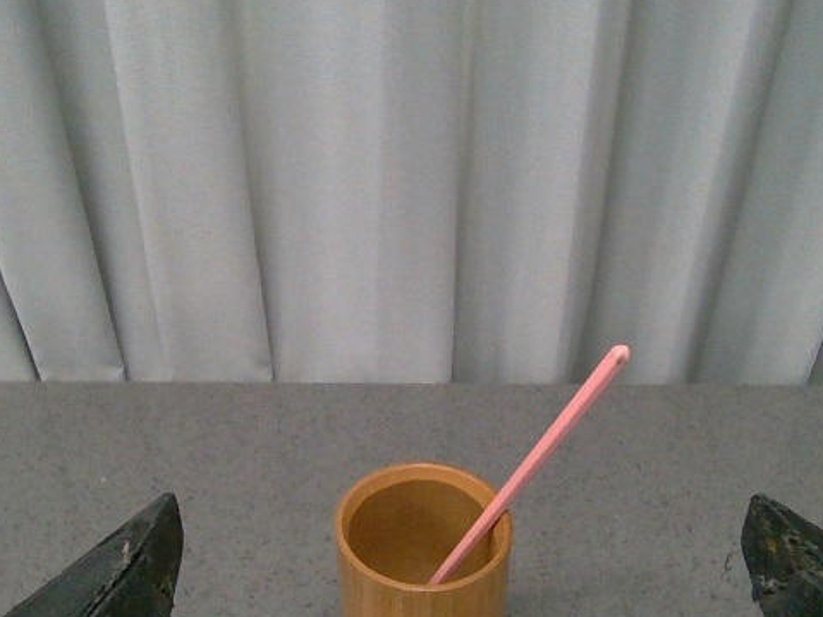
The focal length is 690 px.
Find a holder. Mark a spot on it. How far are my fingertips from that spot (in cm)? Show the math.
Where the fingertips would meet: pixel (446, 512), depth ≈ 10.0 cm
Holder: pixel (425, 614), depth ≈ 28.3 cm
Forward = object depth − fingertip depth = 28.3 − 10.0 = 18.3 cm
Right of the fingertips ≈ 0.6 cm
Down from the fingertips ≈ 8.3 cm
Straight-line distance = √(forward² + right² + down²) = √(18.3² + 0.6² + 8.3²) = 20.1 cm
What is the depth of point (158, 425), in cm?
58.6
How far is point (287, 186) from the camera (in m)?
0.58
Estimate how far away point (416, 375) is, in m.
0.65
